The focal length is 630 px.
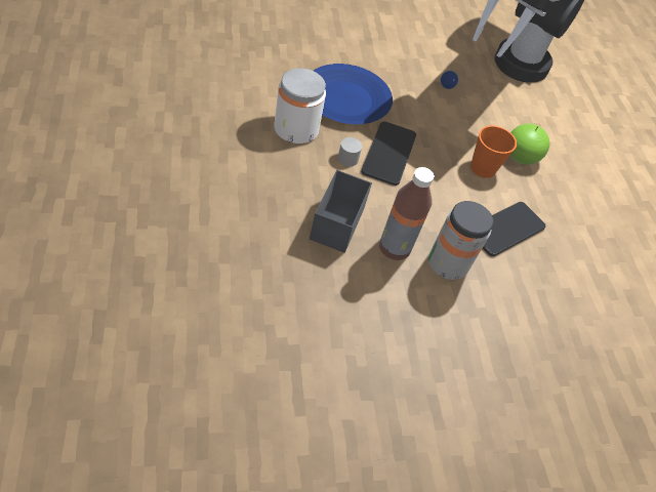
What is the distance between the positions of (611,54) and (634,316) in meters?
0.790

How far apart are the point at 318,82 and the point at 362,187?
0.217m

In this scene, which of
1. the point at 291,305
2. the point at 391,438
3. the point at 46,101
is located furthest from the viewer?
the point at 46,101

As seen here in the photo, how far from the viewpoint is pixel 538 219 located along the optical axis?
1175 millimetres

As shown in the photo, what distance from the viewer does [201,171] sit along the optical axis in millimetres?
1129

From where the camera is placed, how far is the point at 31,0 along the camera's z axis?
1.343m

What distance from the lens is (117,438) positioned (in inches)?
32.64

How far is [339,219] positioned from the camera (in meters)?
1.108

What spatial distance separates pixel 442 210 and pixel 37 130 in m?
0.749

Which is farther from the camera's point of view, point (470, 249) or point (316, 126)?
point (316, 126)

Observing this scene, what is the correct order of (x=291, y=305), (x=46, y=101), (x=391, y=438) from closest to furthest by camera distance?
(x=391, y=438) → (x=291, y=305) → (x=46, y=101)

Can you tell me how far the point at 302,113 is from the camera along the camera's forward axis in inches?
44.91

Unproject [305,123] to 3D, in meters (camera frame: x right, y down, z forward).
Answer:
(-0.041, -0.227, 1.163)

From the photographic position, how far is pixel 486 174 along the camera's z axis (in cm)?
122.3

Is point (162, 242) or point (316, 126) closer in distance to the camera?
point (162, 242)

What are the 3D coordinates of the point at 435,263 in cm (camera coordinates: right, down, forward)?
(18.1, 3.0, 105.8)

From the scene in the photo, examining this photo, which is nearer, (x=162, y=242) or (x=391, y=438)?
(x=391, y=438)

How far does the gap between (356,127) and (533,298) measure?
481 millimetres

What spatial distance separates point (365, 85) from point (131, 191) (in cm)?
54.9

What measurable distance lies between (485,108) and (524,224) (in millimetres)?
330

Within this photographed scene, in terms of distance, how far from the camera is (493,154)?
116.9cm

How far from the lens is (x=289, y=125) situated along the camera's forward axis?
1.168m

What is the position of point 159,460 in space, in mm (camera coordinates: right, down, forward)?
(-221, 281, 820)
